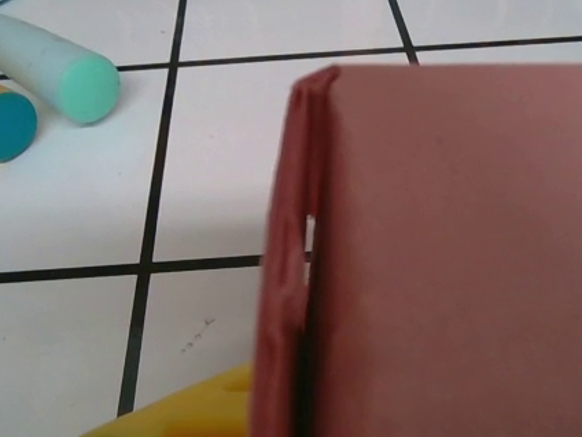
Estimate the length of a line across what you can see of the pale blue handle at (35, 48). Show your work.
Physical size ~ 2.2 cm
Edge pixels: (15, 80), (47, 31)
Size in pixels = sqrt((47 - 15)**2 + (80 - 31)**2) = 59 px
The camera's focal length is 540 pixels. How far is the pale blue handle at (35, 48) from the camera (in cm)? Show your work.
Depth = focal length * physical size / size in pixels = 540 * 2.2 / 59 = 20.1 cm
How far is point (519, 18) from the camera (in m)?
0.242
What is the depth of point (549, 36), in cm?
23.3
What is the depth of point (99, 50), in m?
0.237
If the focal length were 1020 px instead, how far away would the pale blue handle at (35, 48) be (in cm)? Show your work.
Depth = focal length * physical size / size in pixels = 1020 * 2.2 / 59 = 38.0 cm
